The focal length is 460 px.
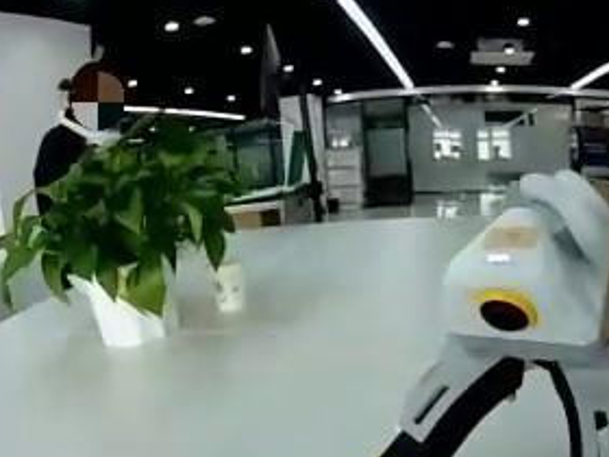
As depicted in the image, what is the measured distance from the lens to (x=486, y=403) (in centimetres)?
21.6

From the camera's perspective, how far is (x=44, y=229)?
59.7 cm

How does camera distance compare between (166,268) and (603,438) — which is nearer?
(603,438)

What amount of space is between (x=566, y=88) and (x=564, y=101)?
0.627 ft

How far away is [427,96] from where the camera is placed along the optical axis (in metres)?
5.279

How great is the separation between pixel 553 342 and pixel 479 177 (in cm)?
549.0

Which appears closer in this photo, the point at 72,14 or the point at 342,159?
the point at 72,14

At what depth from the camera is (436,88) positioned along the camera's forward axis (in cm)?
525.9

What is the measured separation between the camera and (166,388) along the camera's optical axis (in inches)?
19.77

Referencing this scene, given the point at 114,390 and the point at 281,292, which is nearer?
the point at 114,390

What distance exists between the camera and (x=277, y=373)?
1.671 feet

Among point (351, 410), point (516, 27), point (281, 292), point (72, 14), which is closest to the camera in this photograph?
point (351, 410)

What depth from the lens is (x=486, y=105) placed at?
5162 millimetres

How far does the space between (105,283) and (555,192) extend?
0.538 m

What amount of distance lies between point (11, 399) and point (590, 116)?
20.411 feet

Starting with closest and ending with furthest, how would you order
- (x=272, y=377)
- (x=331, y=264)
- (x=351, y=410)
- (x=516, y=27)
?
(x=351, y=410)
(x=272, y=377)
(x=331, y=264)
(x=516, y=27)

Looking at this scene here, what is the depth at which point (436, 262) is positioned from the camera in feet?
3.192

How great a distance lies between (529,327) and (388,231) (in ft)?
4.224

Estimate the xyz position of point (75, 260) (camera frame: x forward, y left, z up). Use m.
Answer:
(0.552, 0.301, -0.026)

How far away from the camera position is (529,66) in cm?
502.5

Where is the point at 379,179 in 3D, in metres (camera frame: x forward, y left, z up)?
(5.464, -0.881, 0.602)

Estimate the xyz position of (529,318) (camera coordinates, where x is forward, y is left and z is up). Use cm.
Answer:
(17.4, -9.5, -3.5)
